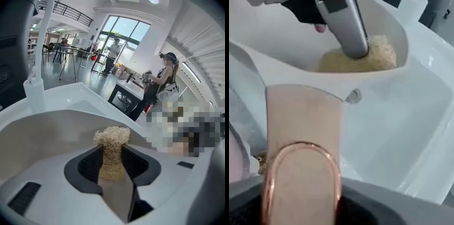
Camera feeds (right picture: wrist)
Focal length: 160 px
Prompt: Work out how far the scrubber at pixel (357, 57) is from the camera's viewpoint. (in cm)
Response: 17.0 cm from the camera.

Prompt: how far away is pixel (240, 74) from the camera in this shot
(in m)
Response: Looks like 0.241 m.

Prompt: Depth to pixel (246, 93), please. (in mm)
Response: 229 mm.

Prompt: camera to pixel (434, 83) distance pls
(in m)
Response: Approximately 0.350 m.

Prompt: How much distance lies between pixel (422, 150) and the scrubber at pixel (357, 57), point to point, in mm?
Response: Approximately 201 mm.

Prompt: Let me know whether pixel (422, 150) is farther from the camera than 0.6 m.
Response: No

